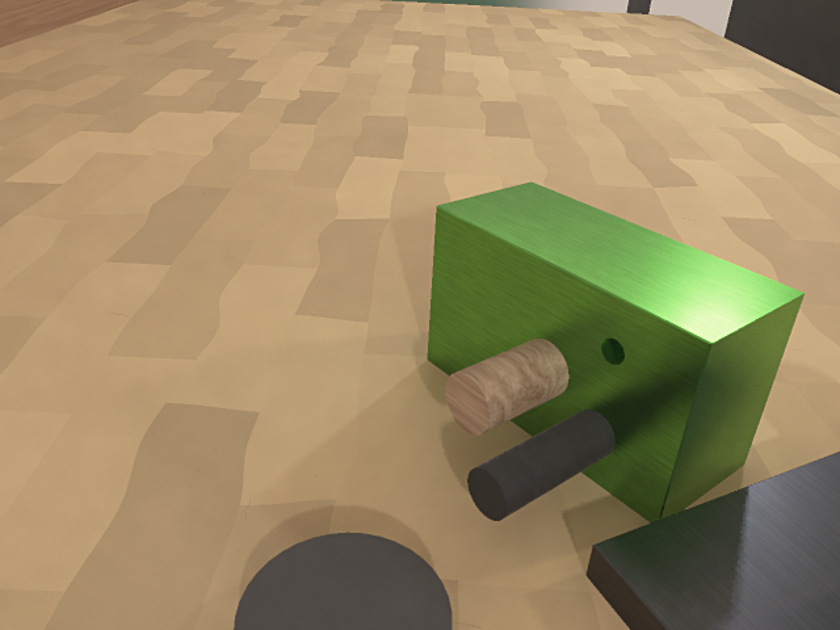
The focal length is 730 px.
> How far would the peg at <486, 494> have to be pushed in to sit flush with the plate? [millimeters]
49
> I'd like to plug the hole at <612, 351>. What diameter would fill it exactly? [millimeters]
9
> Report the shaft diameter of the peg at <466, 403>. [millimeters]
21
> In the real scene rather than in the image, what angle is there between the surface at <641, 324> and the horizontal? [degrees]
90
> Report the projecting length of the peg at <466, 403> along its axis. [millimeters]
36
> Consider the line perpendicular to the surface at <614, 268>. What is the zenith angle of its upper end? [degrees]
0
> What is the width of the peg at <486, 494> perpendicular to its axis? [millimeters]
17
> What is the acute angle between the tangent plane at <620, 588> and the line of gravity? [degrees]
1
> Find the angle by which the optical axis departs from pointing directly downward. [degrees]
60
